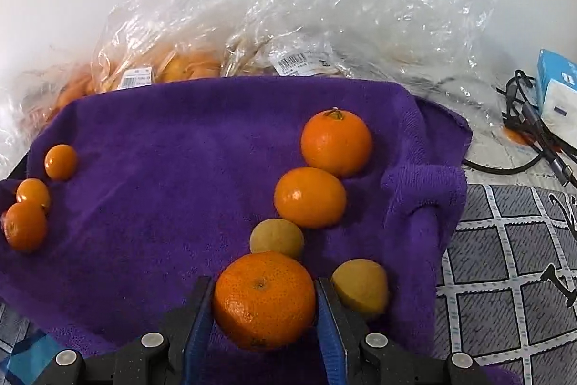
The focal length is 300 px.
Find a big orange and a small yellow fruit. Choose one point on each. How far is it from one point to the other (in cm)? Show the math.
Big orange: pixel (264, 301), depth ≈ 9.9 cm
Small yellow fruit: pixel (273, 234), depth ≈ 13.3 cm
Offset across the image ≈ 2.1 cm
Depth offset = 13.3 − 9.9 = 3.4 cm
Distance = √(offset across the image² + depth offset²) = √(2.1² + 3.4²) = 4.0 cm
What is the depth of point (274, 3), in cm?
24.2
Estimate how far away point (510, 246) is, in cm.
12.3
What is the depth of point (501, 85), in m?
0.229
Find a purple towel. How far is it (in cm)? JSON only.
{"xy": [180, 166], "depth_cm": 20.3}
